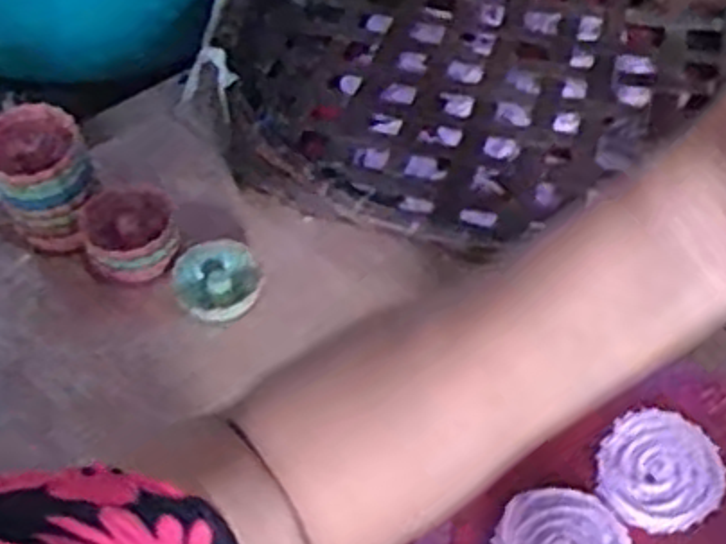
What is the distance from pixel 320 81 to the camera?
0.82m

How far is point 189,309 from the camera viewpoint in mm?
738

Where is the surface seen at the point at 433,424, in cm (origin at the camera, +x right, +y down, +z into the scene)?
(2.6, 5.6, 38.5)

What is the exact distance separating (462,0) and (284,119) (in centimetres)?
24.7

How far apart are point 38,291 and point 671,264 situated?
21.99 inches

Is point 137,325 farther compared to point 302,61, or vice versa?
point 302,61

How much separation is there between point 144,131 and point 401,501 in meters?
0.58

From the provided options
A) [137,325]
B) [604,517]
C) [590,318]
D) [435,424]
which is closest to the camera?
[590,318]

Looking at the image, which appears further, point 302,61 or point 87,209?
point 302,61

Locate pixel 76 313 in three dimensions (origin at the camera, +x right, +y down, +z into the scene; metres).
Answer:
(-0.197, 0.029, 0.765)

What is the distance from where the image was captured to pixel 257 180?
0.79 meters

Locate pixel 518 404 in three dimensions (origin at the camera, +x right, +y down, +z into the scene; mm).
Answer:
(56, 48, 375)

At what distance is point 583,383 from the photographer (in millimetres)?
361

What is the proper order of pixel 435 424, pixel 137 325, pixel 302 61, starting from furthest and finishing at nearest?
pixel 302 61
pixel 137 325
pixel 435 424

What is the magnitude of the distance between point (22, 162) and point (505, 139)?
13.55 inches

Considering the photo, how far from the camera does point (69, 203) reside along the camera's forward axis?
2.501 ft

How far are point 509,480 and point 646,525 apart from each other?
85mm

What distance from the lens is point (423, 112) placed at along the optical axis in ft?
2.70

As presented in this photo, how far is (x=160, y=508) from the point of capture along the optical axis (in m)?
0.34

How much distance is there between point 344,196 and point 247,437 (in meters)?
0.32

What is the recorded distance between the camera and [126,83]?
3.443 ft

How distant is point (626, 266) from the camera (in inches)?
12.90

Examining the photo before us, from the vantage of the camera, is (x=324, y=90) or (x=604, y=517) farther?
(x=324, y=90)
